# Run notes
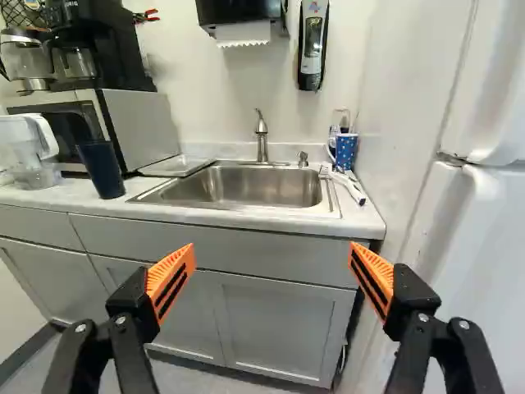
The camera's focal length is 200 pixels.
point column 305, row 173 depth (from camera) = 89.0 cm
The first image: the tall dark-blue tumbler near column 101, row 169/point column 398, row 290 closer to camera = Point column 398, row 290
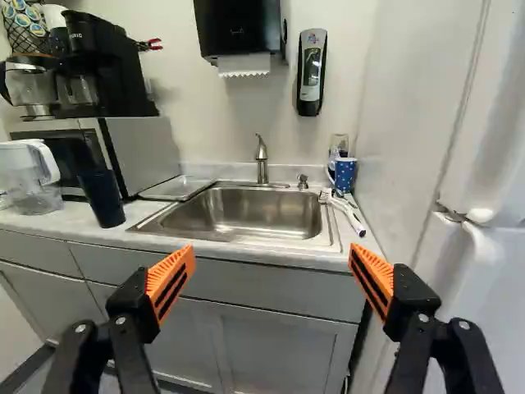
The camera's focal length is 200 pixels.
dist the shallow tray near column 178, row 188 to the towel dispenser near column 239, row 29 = 69.3 cm
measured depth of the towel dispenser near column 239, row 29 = 64.1 cm
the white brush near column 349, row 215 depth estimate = 60.6 cm
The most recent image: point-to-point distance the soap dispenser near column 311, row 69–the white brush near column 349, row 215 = 57.9 cm
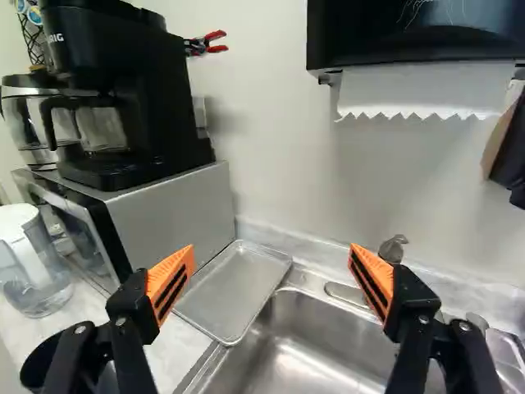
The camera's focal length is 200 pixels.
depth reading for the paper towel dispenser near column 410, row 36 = 21.8 cm
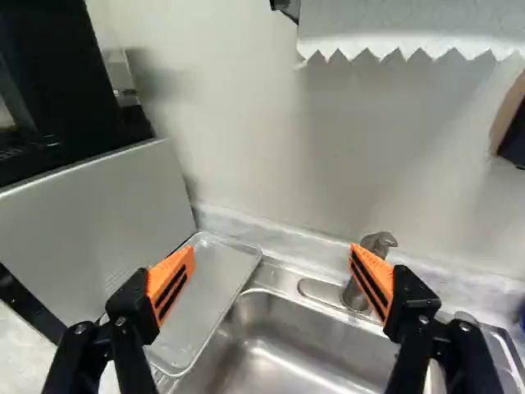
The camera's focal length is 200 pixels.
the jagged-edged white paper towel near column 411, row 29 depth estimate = 14.5 cm
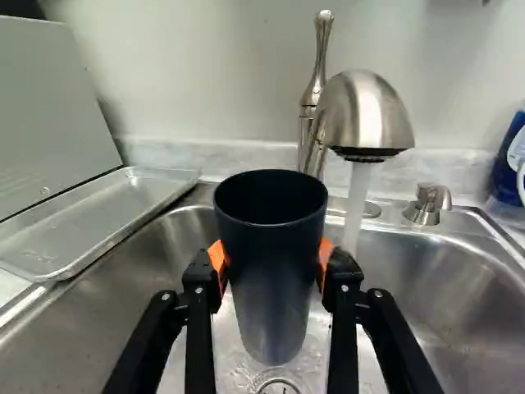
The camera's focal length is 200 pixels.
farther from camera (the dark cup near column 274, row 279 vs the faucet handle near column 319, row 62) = The faucet handle
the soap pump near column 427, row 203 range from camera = 31.3 cm
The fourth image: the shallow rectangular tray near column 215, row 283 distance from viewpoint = 50.1 cm
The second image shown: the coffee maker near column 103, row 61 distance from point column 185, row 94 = 33.5 cm
